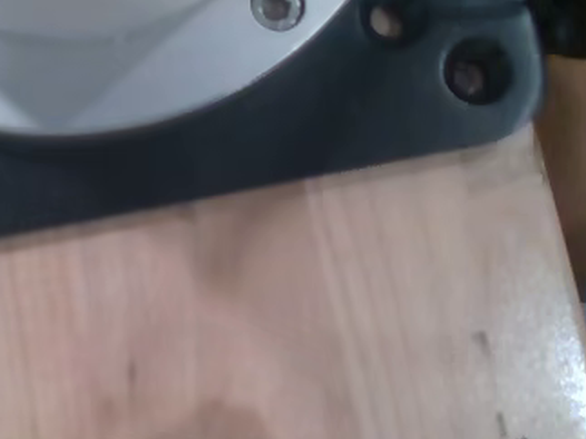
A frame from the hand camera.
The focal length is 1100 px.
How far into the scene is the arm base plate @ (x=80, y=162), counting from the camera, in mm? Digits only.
162
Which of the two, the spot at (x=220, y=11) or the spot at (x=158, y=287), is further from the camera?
spot at (x=158, y=287)
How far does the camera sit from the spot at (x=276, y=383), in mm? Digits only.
186
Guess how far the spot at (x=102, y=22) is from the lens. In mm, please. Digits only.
123
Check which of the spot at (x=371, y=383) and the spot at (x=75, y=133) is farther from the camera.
spot at (x=371, y=383)
